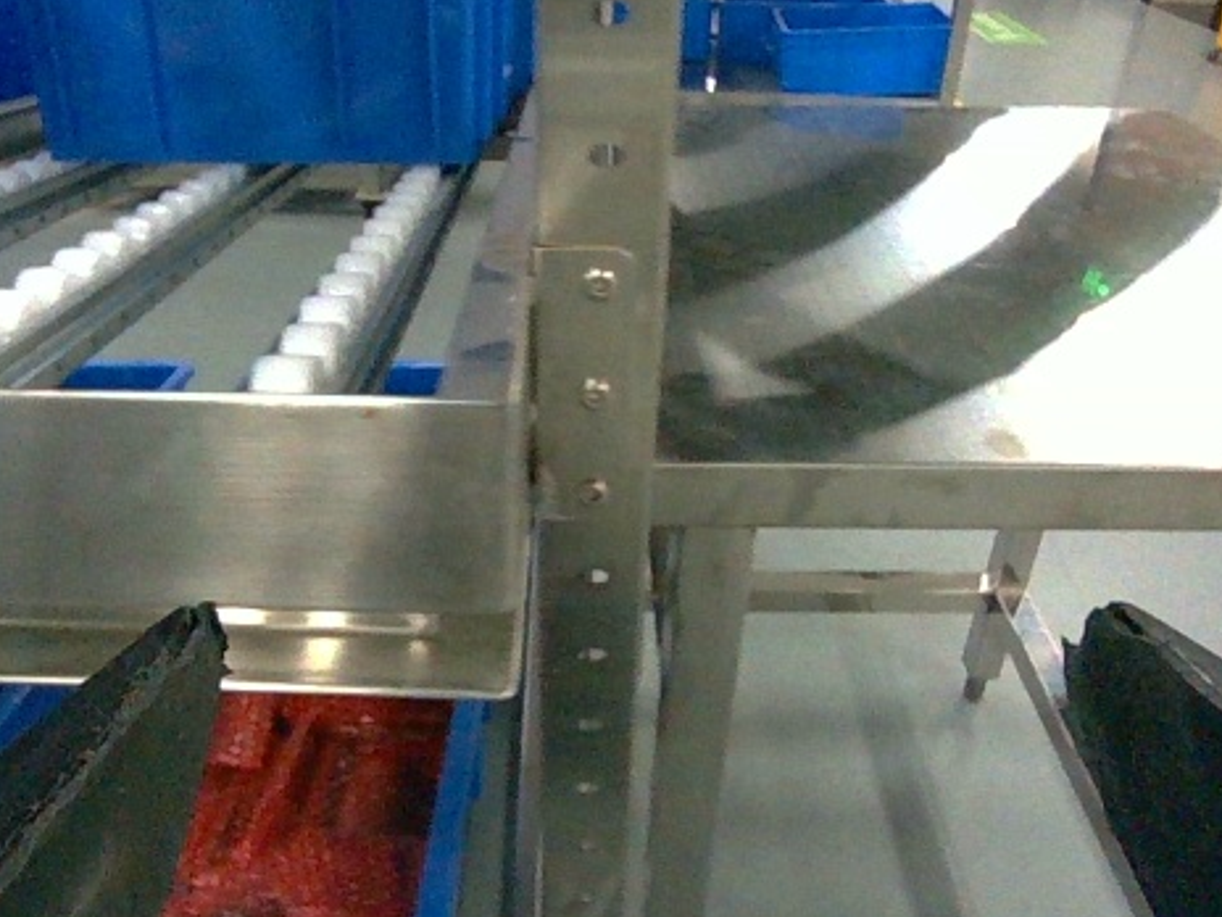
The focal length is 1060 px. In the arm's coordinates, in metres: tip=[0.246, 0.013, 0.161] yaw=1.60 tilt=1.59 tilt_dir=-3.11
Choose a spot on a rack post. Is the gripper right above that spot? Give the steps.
Rack post: pixel (593, 536)
Spot straight below the gripper: below the picture
Offset right in the picture ≈ 0.010 m
Offset up in the picture ≈ 0.302 m
Picture right, in the arm's axes = (cos(yaw), sin(yaw)) = (cos(1.60), sin(1.60)) = (-0.029, 1.000)
Picture up, in the arm's axes = (-sin(yaw), cos(yaw)) = (-1.000, -0.029)
Move = offset right * picture right + offset up * picture up = 0.010 * (-0.029, 1.000) + 0.302 * (-1.000, -0.029) = (-0.302, 0.001) m
Goal = tip + move = (0.246, 0.013) + (-0.302, 0.001) = (-0.056, 0.014) m
Length of the move = sqrt((-0.302)^2 + 0.001^2) = 0.302 m
Lined up (within 0.02 m)? 0.302 >= 0.02, so no
